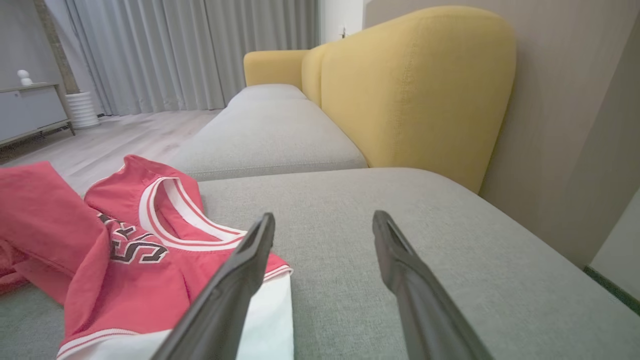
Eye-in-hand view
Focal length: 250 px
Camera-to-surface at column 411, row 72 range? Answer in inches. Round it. 21 inches
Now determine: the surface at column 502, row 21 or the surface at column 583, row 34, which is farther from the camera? the surface at column 502, row 21
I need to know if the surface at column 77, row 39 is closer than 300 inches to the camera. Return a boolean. true
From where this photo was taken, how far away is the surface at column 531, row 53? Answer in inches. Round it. 21 inches
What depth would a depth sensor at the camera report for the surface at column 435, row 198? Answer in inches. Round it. 15 inches
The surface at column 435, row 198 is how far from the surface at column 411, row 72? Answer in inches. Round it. 13 inches
